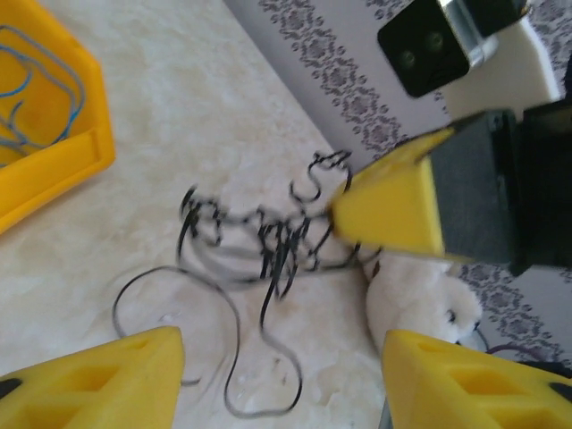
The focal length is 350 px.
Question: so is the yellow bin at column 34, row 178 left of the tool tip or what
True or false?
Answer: True.

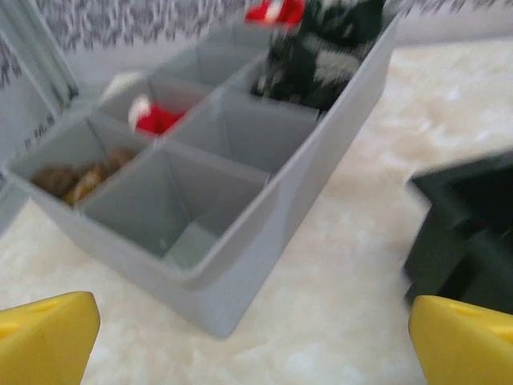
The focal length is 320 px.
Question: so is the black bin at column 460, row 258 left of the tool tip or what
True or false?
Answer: False.

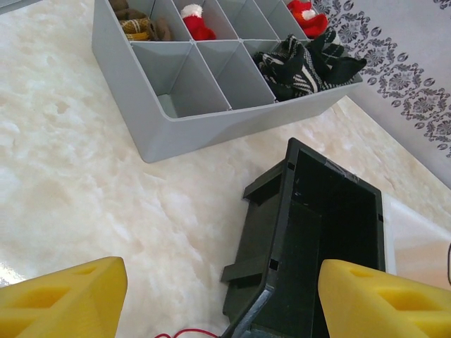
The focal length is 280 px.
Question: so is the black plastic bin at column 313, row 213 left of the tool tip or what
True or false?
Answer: False.

